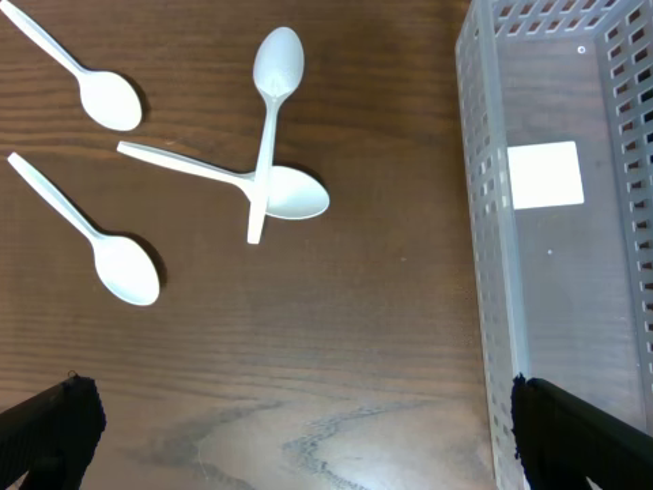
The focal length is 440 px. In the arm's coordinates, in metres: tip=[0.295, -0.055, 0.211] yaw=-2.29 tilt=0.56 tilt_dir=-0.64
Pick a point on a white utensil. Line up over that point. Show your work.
White utensil: at (124, 264)
Spot straight below the gripper: (314, 325)
Gap right in the image: about -0.138 m
Gap up in the image: about 0.042 m
Image right, in the arm's axes = (cos(yaw), sin(yaw)) = (cos(-2.29), sin(-2.29)) = (-0.659, -0.752)
Image up, in the arm's axes = (-sin(yaw), cos(yaw)) = (0.752, -0.659)
Move = gap right * image right + gap up * image up = -0.138 * (-0.659, -0.752) + 0.042 * (0.752, -0.659) = (0.123, 0.076) m
Target = tip + move = (0.295, -0.055) + (0.123, 0.076) = (0.418, 0.021) m
Distance to move = sqrt(0.123^2 + 0.076^2) = 0.145 m
Lined up before the move (within 0.02 m)? 0.145 >= 0.02, so no
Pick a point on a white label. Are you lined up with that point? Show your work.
White label: at (544, 164)
Spot straight below the gripper: (314, 325)
Gap right in the image: about 0.164 m
Gap up in the image: about 0.115 m
Image right, in the arm's axes = (cos(yaw), sin(yaw)) = (cos(-2.29), sin(-2.29)) = (-0.659, -0.752)
Image up, in the arm's axes = (-sin(yaw), cos(yaw)) = (0.752, -0.659)
Move = gap right * image right + gap up * image up = 0.164 * (-0.659, -0.752) + 0.115 * (0.752, -0.659) = (-0.022, -0.199) m
Target = tip + move = (0.295, -0.055) + (-0.022, -0.199) = (0.273, -0.254) m
Distance to move = sqrt((-0.022)^2 + (-0.199)^2) = 0.200 m
Lined up (within 0.02 m)? 0.200 >= 0.02, so no
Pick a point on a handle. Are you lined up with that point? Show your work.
Handle: at (42, 185)
Spot straight below the gripper: (314, 325)
Gap right in the image: about -0.209 m
Gap up in the image: about 0.102 m
Image right, in the arm's axes = (cos(yaw), sin(yaw)) = (cos(-2.29), sin(-2.29)) = (-0.659, -0.752)
Image up, in the arm's axes = (-sin(yaw), cos(yaw)) = (0.752, -0.659)
Move = gap right * image right + gap up * image up = -0.209 * (-0.659, -0.752) + 0.102 * (0.752, -0.659) = (0.214, 0.090) m
Target = tip + move = (0.295, -0.055) + (0.214, 0.090) = (0.509, 0.035) m
Distance to move = sqrt(0.214^2 + 0.090^2) = 0.232 m
Lined up (within 0.02 m)? 0.232 >= 0.02, so no
